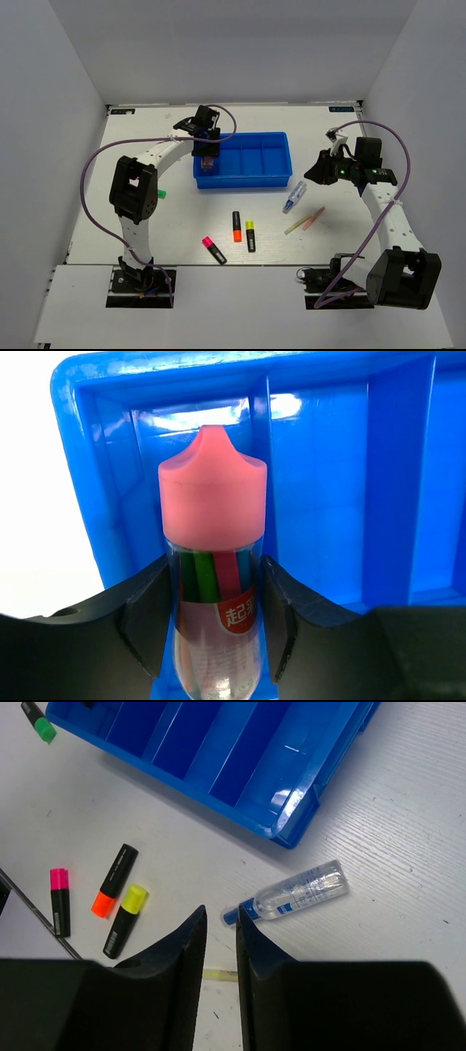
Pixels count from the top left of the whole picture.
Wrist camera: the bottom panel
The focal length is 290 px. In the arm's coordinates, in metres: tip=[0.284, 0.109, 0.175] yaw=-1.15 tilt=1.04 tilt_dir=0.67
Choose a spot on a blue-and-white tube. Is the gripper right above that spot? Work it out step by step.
Blue-and-white tube: pixel (295, 894)
Where the gripper would land: (283, 911)
Error right in the image ≈ 0.014 m
Error up in the image ≈ 0.017 m
Image right, in the arm's axes = (cos(yaw), sin(yaw)) = (cos(-1.15), sin(-1.15)) = (0.408, -0.913)
Image up, in the arm's axes = (-sin(yaw), cos(yaw)) = (0.913, 0.408)
Move = error right × image right + error up × image up = 0.014 × (0.408, -0.913) + 0.017 × (0.913, 0.408) = (0.021, -0.006) m
New position = tip + move = (0.284, 0.109) + (0.021, -0.006) = (0.305, 0.103) m
Length of the move = √(0.021² + (-0.006)²) = 0.022 m
Lined up (within 0.02 m)? 0.022 ≥ 0.02, so no
